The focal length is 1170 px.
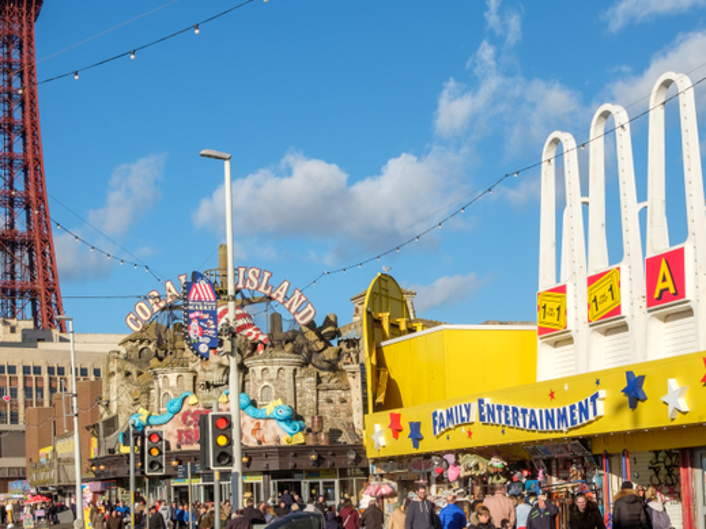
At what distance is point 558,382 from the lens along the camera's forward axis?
23166 millimetres

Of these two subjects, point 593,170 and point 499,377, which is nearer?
point 593,170

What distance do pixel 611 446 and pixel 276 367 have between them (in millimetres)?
25280

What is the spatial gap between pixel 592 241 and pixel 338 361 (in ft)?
79.8

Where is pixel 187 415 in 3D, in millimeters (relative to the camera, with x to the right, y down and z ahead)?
(-6535, 5966, 46328)

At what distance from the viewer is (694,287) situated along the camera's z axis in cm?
2106

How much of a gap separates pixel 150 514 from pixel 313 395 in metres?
13.9

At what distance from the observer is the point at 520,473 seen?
26.2 metres

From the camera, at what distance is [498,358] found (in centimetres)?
2910

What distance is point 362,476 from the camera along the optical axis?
153ft

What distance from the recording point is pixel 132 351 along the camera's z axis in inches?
2012

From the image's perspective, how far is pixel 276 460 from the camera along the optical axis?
146 feet

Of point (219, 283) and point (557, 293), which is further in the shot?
point (219, 283)

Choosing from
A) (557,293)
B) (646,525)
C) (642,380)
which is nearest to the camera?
(646,525)

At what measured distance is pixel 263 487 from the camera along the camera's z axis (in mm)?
46247

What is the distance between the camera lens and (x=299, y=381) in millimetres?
46885

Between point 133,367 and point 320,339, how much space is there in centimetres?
885

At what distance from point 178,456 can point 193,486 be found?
4.31 metres

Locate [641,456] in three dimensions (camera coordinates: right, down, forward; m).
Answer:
(5.57, 3.71, 22.32)

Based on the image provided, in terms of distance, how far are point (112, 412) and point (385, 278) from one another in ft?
80.4

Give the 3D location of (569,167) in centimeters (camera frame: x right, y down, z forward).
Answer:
(460, -205, 2487)

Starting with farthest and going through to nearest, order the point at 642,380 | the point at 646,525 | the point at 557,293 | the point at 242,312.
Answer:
the point at 242,312 → the point at 557,293 → the point at 642,380 → the point at 646,525

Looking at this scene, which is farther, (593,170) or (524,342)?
(524,342)
